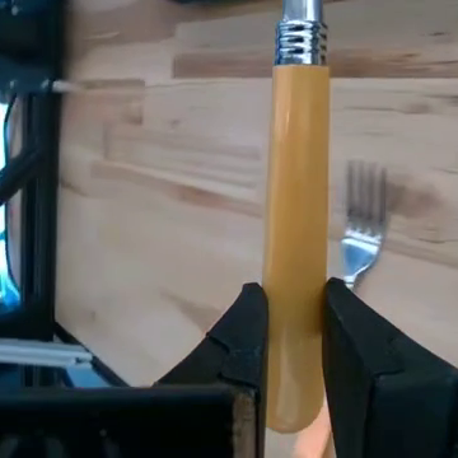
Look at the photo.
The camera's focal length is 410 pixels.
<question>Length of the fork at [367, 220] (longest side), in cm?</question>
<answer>Roughly 7 cm.</answer>
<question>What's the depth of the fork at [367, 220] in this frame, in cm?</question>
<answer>Roughly 25 cm.</answer>
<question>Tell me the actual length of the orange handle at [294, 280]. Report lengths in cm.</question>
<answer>Roughly 9 cm.</answer>
